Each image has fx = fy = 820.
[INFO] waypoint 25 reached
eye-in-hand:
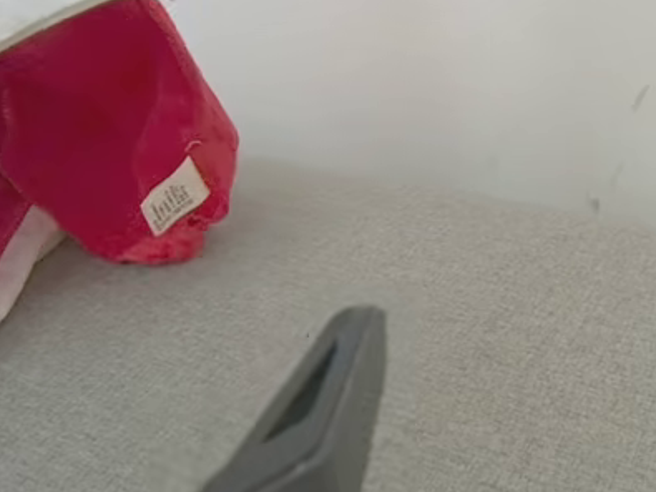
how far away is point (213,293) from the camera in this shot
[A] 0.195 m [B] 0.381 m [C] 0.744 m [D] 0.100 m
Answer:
B
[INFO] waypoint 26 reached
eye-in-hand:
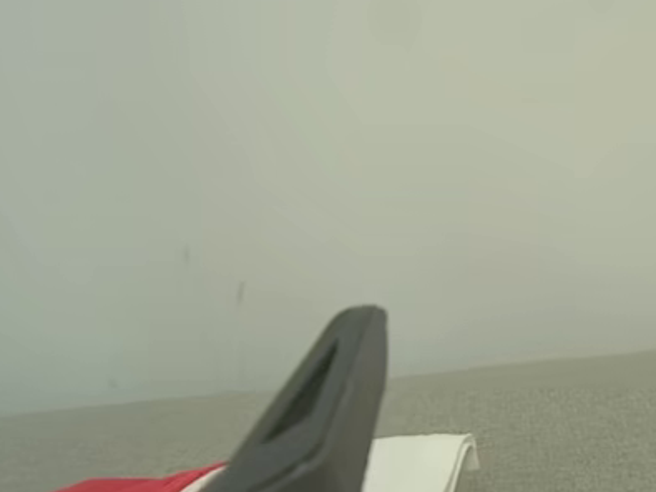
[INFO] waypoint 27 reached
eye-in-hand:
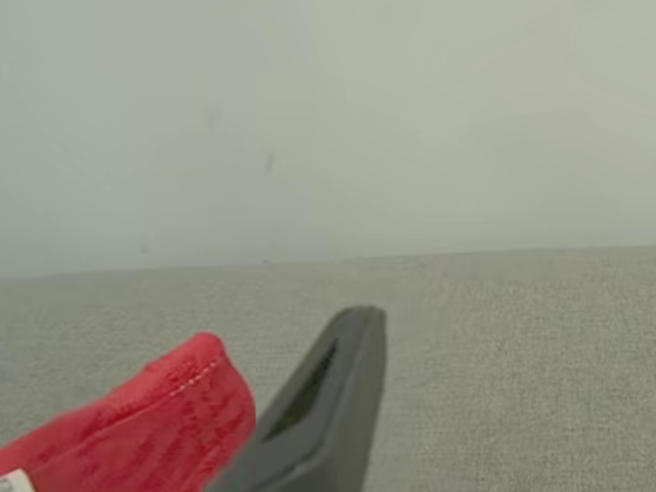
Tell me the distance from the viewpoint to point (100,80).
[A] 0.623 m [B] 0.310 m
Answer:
A
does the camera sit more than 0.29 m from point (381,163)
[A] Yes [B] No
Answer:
A
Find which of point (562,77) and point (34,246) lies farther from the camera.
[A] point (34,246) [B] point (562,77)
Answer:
A
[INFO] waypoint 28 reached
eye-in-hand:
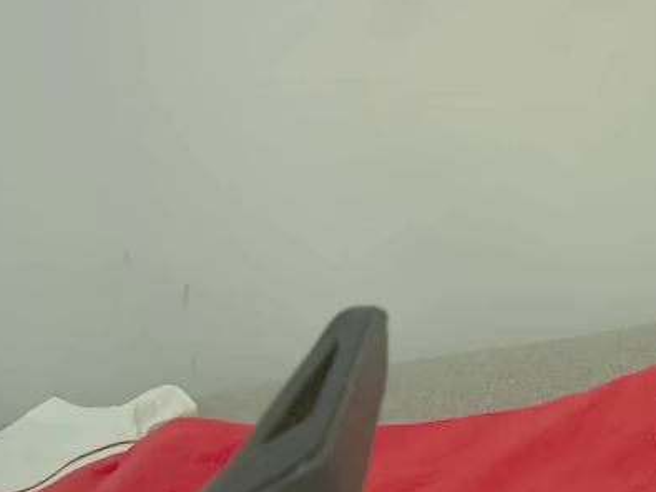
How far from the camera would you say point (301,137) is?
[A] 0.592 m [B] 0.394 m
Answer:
A
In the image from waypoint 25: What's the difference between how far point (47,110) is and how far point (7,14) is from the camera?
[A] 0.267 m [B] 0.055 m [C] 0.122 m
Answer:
C
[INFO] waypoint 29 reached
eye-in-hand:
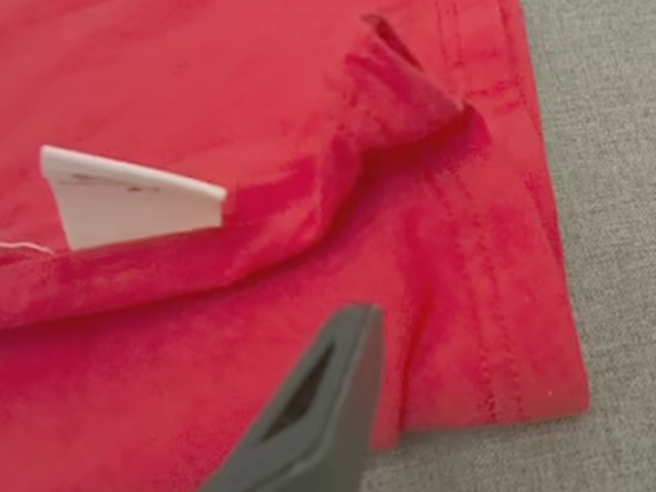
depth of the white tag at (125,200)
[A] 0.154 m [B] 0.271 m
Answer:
A
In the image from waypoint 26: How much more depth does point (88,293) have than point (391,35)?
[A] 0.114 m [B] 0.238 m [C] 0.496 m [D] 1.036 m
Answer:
A
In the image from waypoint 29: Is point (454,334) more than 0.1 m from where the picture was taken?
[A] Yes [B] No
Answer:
A
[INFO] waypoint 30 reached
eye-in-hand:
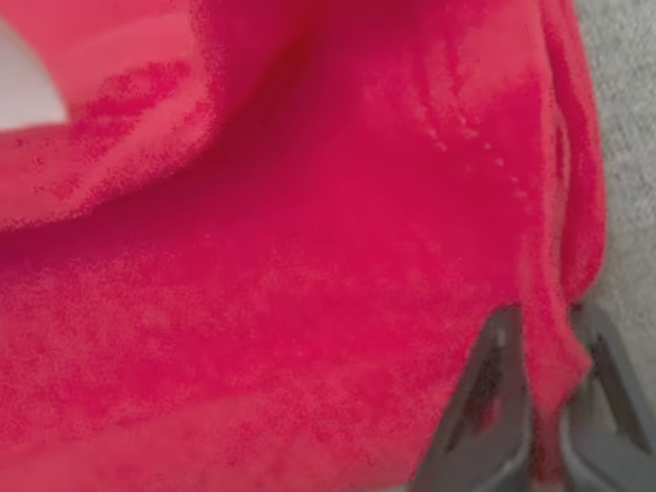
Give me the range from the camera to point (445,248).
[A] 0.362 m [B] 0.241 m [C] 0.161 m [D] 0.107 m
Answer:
D
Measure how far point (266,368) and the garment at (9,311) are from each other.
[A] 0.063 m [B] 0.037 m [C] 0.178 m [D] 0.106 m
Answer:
B
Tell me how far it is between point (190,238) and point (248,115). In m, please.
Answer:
0.018 m
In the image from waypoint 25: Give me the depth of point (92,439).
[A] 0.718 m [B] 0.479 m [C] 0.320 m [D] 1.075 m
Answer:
C
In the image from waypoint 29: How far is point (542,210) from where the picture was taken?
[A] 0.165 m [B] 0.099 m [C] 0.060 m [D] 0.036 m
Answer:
A
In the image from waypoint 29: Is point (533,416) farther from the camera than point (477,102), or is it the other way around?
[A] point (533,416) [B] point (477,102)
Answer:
B
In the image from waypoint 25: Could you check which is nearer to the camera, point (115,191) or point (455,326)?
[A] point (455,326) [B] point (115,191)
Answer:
A
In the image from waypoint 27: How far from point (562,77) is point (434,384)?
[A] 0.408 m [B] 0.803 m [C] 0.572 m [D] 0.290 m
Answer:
D
